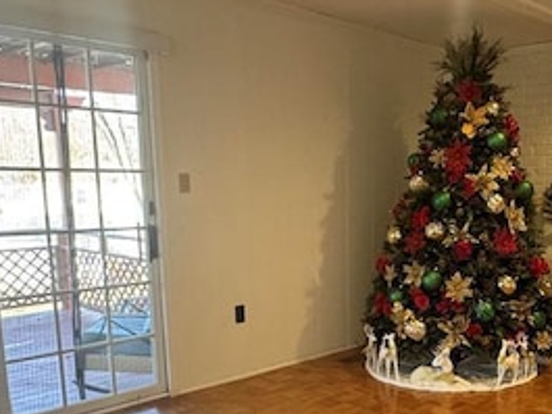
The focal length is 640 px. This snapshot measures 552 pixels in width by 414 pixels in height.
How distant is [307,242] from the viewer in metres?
4.58

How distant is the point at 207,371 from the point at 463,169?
2.02 metres

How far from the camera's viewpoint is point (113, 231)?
12.2 feet

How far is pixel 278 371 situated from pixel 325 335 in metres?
0.56

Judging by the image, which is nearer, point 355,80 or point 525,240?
point 525,240

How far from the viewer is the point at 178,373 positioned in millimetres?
3908

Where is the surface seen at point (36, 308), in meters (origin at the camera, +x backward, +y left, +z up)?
(-3.47, 1.17, -0.53)

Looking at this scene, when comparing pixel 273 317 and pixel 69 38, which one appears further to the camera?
pixel 273 317

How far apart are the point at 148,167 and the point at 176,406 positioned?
1.35 metres

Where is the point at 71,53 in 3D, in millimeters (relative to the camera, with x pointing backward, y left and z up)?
(-3619, 973, 737)

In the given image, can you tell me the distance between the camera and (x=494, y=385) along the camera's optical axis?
3.69 m

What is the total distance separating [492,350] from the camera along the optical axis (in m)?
3.84

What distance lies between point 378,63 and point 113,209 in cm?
232

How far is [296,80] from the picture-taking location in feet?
14.7

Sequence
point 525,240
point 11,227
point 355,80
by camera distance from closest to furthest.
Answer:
point 11,227
point 525,240
point 355,80

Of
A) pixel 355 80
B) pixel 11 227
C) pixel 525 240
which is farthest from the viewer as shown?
pixel 355 80

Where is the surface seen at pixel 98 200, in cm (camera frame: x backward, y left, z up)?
(-368, 90, 1)

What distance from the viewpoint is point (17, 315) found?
3.41 m

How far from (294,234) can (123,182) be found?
1238 millimetres

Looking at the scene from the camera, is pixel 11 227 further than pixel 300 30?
No

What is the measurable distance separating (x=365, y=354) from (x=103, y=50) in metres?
2.47

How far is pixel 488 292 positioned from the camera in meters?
3.84

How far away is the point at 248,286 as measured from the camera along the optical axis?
4250 millimetres
